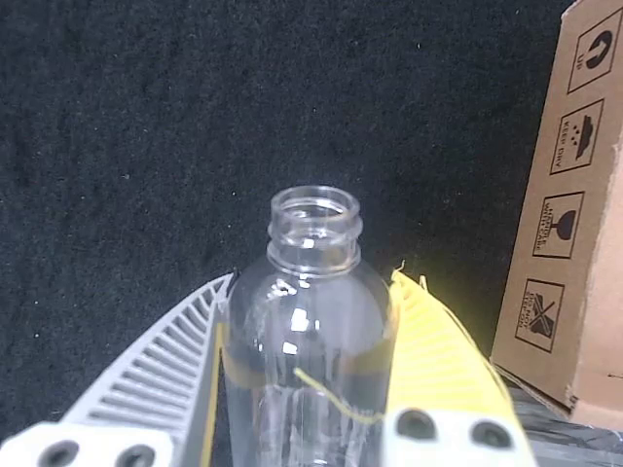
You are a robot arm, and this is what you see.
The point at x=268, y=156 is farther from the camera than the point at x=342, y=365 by 0.077 m.
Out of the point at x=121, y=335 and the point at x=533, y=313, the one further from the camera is the point at x=121, y=335.
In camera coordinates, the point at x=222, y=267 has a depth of 0.178 m.
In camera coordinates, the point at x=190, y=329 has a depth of 0.104 m.
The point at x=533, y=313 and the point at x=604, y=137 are 0.059 m apart.
